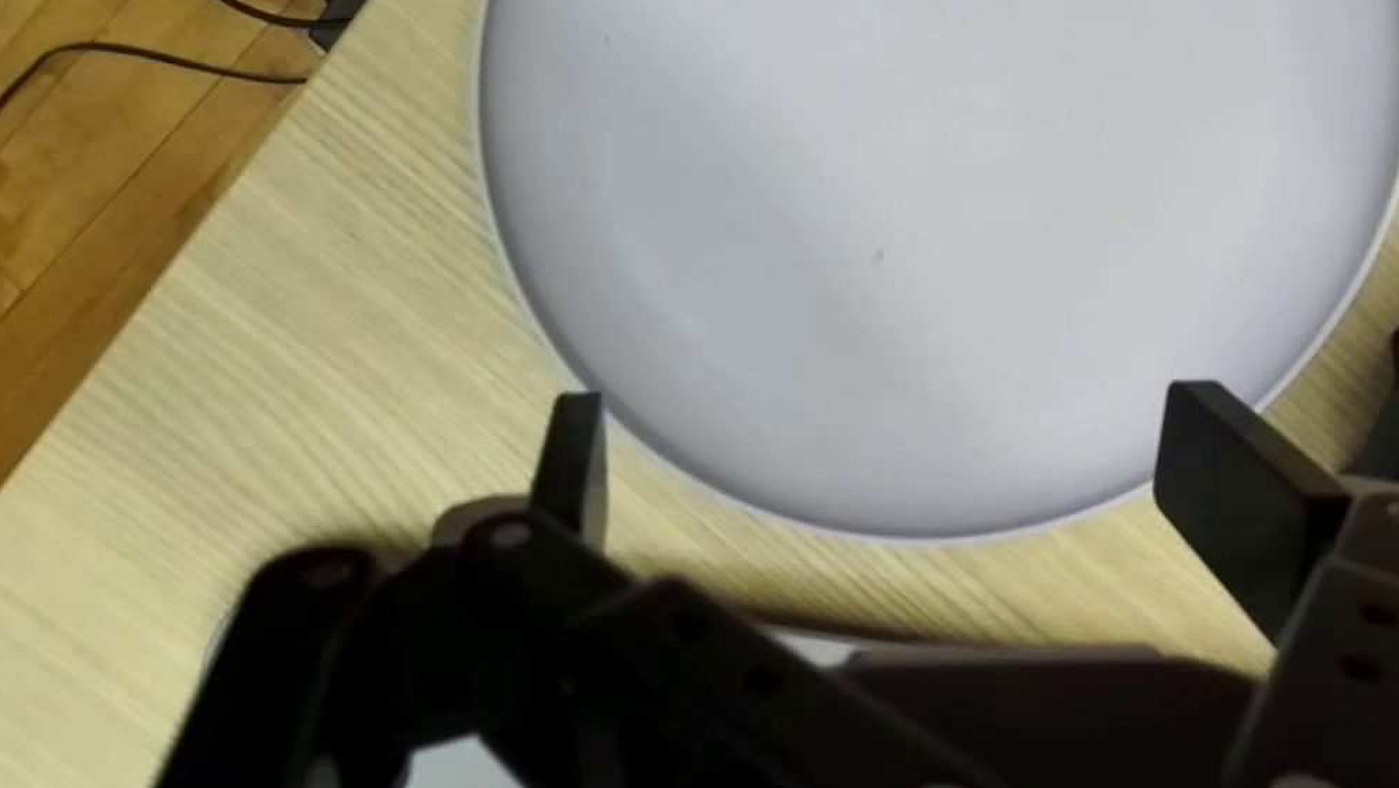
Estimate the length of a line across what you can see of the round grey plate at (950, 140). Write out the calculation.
Actual size ≈ 26.4 cm
Opposite edges: (486, 178), (1398, 178)
Apparent size = 1398 - 486 = 912 px
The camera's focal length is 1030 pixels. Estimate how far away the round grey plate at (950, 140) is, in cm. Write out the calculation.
Depth = focal length * actual size / apparent size = 1030 * 26.4 / 912 = 29.8 cm
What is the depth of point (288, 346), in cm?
33.8
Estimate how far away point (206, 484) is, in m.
0.352
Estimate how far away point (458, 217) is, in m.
0.324
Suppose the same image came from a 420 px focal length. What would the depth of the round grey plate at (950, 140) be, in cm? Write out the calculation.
Depth = focal length * actual size / apparent size = 420 * 26.4 / 912 = 12.2 cm
